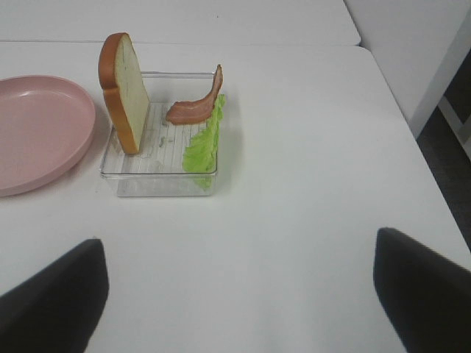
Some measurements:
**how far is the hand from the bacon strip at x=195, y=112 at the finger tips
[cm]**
approx. 43.1 cm

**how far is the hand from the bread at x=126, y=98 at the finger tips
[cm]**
approx. 35.9 cm

